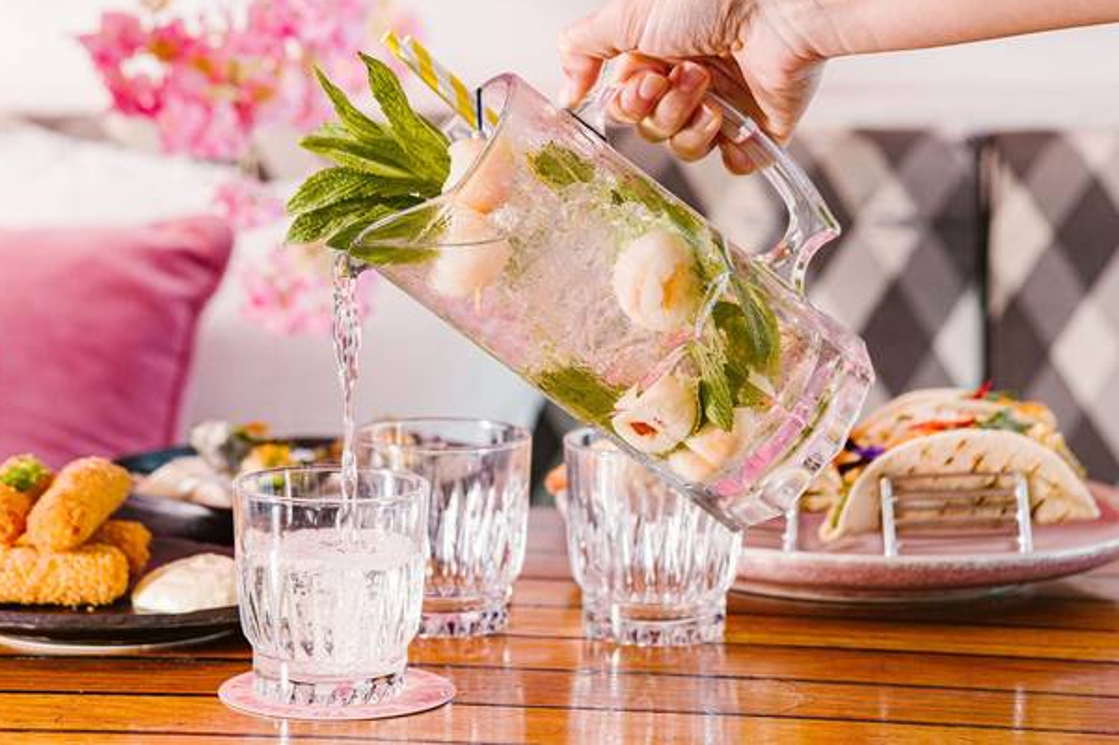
Which is largest, the pink coaster at <399, 706> or the glass pitcher at <635, 302>? Answer in JSON.
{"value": "glass pitcher"}

What's the distance to the black plate at <67, 619> from the camera position, in meters? Answer in JSON.
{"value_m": 1.43}

farther from camera: the pink coaster at <399, 706> or the tortilla at <969, 459>? Answer in JSON.
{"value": "tortilla"}

Checking: how far is the glass pitcher at <635, 302> from my camera right now, in meters? Answer in JSON.
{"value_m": 1.28}

Planning a pinch grasp on the glass pitcher at <635, 302>: how wide is it, in meters? Answer in JSON.
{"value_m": 0.16}

